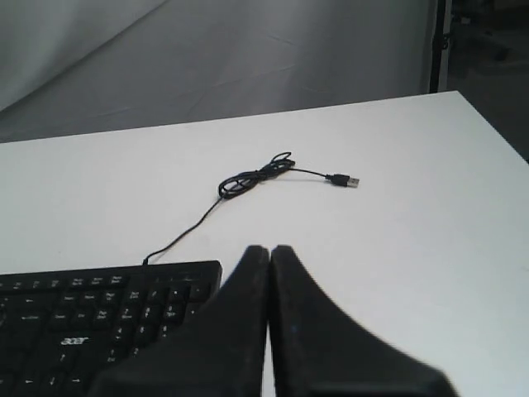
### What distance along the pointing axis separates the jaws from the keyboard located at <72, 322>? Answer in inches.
7

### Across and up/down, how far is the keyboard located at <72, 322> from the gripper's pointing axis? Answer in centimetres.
16 to the left, then 16 down

